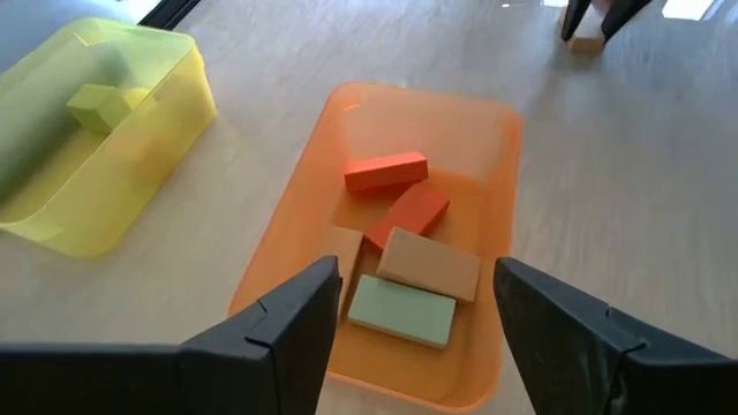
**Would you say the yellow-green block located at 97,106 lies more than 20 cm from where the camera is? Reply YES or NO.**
YES

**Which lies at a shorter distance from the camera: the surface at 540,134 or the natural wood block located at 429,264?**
the natural wood block located at 429,264

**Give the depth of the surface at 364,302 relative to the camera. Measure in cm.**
22.7 cm

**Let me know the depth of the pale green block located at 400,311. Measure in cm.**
22.3 cm

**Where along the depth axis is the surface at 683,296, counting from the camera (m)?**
0.236 m

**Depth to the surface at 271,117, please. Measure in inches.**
13.3 in

